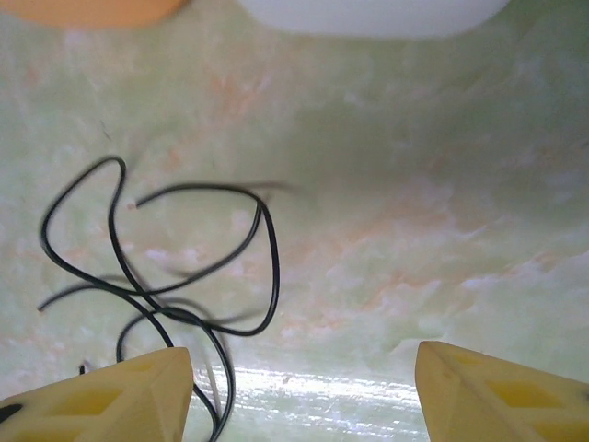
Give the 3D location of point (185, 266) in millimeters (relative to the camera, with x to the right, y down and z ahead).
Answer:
(-65, 26, 210)

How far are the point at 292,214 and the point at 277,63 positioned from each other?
82 millimetres

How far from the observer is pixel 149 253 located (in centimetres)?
21.6

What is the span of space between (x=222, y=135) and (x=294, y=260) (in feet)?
0.264

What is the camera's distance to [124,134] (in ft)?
0.715

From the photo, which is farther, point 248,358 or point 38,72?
point 38,72

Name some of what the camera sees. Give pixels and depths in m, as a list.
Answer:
- tabletop (442, 202): 0.174 m

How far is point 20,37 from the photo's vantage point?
0.236 metres

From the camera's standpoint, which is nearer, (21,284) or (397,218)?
(397,218)

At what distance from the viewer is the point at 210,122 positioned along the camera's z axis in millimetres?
204

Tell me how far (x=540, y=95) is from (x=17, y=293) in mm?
331

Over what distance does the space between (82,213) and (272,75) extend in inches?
5.84

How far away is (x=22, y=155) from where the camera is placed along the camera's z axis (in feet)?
0.783

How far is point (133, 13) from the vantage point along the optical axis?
0.185 meters

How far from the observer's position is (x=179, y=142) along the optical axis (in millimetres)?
209

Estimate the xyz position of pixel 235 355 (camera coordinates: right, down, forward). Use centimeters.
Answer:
(-3.5, 7.6, 20.4)

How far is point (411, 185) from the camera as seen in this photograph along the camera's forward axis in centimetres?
17.7

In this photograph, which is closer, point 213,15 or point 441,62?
point 441,62
